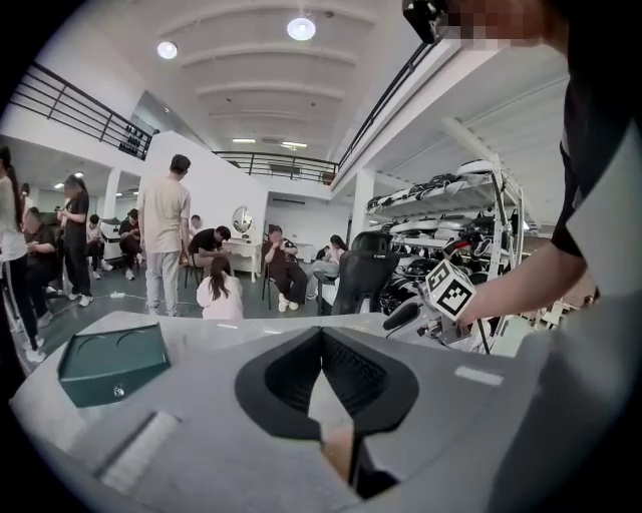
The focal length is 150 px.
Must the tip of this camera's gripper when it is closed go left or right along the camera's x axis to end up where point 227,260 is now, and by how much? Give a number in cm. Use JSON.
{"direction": "left", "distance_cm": 95.2}

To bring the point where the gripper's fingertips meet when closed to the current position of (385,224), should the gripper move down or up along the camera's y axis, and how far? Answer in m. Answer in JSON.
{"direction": "up", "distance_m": 0.460}

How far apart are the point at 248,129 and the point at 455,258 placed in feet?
29.247

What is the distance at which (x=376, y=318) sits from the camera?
0.645m

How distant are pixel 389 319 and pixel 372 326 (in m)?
0.289

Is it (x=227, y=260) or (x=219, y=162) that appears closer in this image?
(x=227, y=260)

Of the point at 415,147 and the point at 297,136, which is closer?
the point at 415,147

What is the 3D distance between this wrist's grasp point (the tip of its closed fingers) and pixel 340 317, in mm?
572

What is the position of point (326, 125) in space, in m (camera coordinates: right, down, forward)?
(0.280, -5.465, 5.327)

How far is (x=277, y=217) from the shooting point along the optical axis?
5213mm

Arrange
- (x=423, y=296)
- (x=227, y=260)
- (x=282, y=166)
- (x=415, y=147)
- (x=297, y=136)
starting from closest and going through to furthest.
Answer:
(x=423, y=296), (x=227, y=260), (x=415, y=147), (x=282, y=166), (x=297, y=136)

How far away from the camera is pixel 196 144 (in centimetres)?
263.3

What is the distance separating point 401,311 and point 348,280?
795 millimetres

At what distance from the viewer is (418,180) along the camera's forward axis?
2.933 meters

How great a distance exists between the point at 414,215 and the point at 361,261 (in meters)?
1.688

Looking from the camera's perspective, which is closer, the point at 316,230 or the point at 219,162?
the point at 219,162

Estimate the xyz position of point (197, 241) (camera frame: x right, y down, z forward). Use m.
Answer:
(-1.891, -0.179, 1.959)

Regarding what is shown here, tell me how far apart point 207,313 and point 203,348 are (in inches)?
46.12

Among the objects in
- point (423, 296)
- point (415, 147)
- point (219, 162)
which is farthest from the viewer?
point (219, 162)

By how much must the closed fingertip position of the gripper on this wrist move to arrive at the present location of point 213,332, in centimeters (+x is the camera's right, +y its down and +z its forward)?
(-34.5, 19.6, 27.9)

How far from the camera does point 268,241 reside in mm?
2133

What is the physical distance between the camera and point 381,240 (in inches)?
40.36

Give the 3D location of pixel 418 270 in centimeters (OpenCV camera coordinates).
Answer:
(96.1, 16.1, 131.8)

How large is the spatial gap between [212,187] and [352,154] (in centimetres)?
318.7

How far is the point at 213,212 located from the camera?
9.792 feet

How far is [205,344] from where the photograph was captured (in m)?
0.329

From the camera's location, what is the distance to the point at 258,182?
124.44 inches
